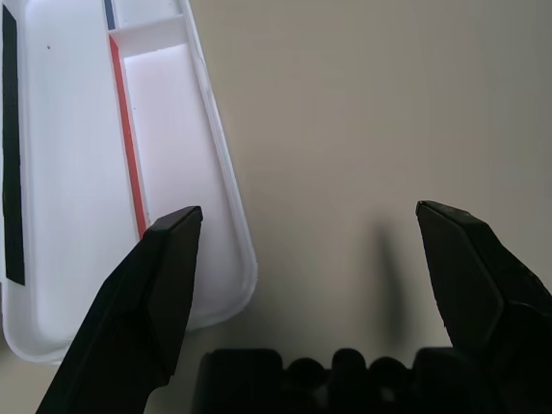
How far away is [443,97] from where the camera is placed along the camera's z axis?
17.2 centimetres

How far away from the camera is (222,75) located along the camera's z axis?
0.564 ft

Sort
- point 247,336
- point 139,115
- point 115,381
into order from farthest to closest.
1. point 139,115
2. point 247,336
3. point 115,381

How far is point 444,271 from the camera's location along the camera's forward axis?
10.4 centimetres

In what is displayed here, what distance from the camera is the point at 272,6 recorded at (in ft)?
0.62

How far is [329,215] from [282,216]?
0.061 feet

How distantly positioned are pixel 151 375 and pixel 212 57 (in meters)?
0.14

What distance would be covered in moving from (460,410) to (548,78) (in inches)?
7.06

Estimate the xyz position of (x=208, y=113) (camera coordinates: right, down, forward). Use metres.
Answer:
(-0.029, -0.041, 0.164)

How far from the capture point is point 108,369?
0.238 feet

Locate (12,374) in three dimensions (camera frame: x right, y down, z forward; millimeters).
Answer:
(-90, 57, 130)

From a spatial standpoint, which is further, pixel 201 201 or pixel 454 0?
pixel 454 0

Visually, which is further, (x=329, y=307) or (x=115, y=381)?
(x=329, y=307)

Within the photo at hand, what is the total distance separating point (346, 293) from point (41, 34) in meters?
0.19

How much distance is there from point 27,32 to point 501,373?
0.759ft

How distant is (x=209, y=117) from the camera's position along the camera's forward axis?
0.16 metres

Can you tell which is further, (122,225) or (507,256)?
(122,225)

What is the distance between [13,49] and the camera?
0.17 m

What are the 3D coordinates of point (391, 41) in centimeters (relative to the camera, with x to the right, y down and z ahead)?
(5.6, -8.1, 18.4)

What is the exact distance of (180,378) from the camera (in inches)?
5.15

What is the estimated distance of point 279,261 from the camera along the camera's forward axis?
0.14m

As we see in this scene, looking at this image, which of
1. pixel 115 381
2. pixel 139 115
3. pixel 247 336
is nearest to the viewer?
pixel 115 381

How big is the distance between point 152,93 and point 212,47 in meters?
0.04
